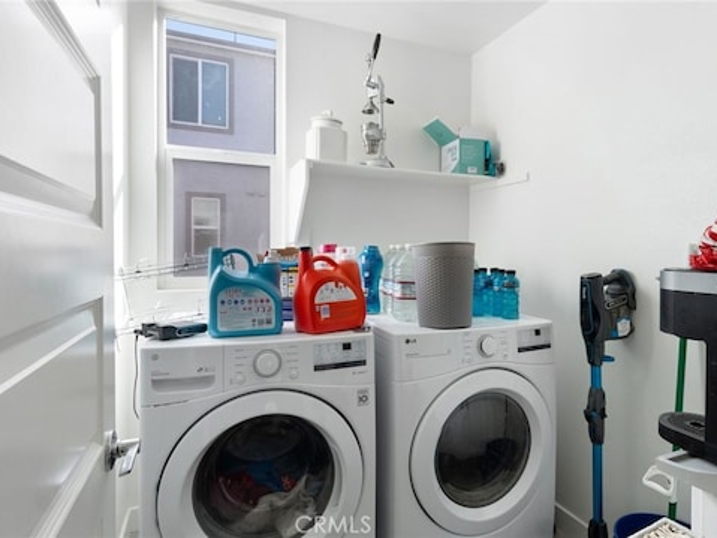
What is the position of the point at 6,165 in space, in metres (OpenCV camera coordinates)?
(-0.36, -0.11, 0.44)

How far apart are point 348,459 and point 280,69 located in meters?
2.00

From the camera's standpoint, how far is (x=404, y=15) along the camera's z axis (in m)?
2.11

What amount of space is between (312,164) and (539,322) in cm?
127

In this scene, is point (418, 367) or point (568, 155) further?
point (568, 155)

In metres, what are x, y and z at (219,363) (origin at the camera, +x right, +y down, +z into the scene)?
(-0.40, 0.27, 1.21)

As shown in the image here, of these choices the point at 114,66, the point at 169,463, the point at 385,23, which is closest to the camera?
the point at 169,463

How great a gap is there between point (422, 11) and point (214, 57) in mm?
1122

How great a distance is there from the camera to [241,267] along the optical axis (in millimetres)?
1391

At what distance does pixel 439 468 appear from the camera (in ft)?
4.90

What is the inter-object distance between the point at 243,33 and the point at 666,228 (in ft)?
7.37

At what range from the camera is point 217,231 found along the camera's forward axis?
220 centimetres

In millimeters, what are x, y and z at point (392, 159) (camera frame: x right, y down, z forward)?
(211, -646, 2386)

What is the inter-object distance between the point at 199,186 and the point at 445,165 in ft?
4.48

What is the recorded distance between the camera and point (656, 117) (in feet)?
4.80

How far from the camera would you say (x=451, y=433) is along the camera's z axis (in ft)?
4.96

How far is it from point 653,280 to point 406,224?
1.31 m

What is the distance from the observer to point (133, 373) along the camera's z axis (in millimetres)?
1929

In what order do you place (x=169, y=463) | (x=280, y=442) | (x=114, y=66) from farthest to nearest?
(x=114, y=66) > (x=280, y=442) > (x=169, y=463)

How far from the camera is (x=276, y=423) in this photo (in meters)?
1.35

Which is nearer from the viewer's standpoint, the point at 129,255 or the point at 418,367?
the point at 418,367

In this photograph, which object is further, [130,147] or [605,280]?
[130,147]

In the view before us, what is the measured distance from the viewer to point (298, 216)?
81.5 inches
